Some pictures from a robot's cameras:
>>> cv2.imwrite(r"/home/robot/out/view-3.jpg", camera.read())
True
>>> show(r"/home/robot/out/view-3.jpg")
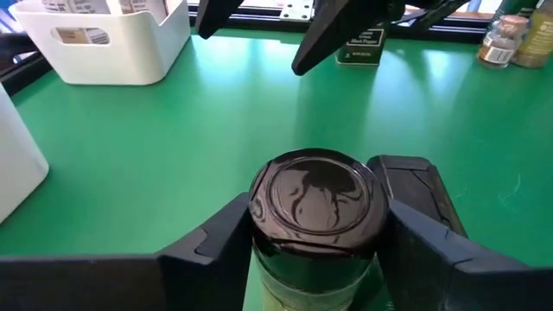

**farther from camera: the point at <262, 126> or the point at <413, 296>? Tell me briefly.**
The point at <262, 126> is further away.

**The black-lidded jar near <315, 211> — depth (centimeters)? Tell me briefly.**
Estimated at 8 centimeters.

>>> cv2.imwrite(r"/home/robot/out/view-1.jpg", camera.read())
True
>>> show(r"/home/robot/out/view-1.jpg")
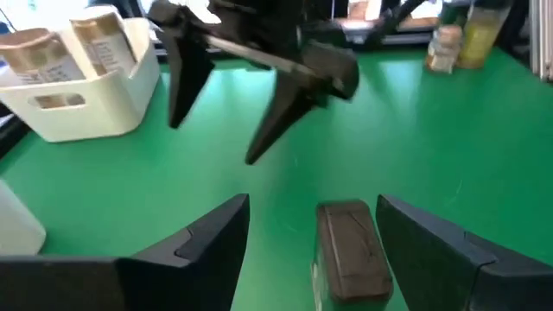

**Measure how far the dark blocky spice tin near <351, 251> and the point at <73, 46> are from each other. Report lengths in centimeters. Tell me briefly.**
Roughly 47 centimeters.

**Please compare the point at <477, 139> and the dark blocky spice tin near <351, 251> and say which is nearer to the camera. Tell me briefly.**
The dark blocky spice tin near <351, 251> is nearer the lens.

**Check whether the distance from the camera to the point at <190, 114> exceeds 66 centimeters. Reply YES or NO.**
NO

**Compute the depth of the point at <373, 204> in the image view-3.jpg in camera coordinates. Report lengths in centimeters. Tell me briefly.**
Approximately 8 centimeters.

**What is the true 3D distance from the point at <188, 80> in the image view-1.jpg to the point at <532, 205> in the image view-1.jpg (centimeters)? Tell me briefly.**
About 32 centimeters, straight-line.

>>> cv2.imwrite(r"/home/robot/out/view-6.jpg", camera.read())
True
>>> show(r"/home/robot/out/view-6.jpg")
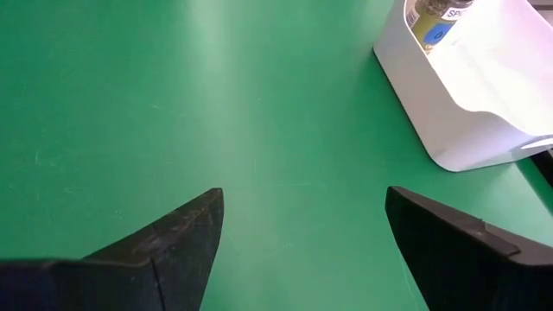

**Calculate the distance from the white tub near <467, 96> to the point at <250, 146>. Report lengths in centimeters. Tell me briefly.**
My estimate is 27 centimeters.

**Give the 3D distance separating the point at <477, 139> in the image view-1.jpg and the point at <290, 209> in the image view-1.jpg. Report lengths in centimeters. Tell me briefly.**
Somewhere around 23 centimeters.

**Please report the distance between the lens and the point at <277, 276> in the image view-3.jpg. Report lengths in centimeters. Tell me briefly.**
Somewhere near 9 centimeters.

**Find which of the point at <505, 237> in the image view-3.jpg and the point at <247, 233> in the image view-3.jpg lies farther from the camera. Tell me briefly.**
Farther: the point at <505, 237> in the image view-3.jpg

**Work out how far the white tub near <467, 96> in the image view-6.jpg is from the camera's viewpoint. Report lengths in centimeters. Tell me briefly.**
32 centimeters.

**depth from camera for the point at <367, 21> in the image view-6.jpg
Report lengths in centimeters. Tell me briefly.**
It's about 36 centimeters away.

